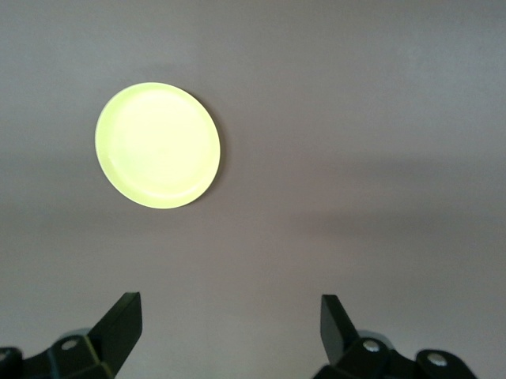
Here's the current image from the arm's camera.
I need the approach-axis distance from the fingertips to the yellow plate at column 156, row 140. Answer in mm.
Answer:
314 mm in the pointing direction.
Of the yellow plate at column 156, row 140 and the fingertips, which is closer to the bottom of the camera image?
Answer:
The fingertips are nearer the bottom of the camera image than the yellow plate at column 156, row 140.
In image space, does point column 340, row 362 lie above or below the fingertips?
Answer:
Point column 340, row 362 appears below the fingertips in the camera image.
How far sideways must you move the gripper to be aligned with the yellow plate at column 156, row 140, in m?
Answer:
0.135 m left or so.
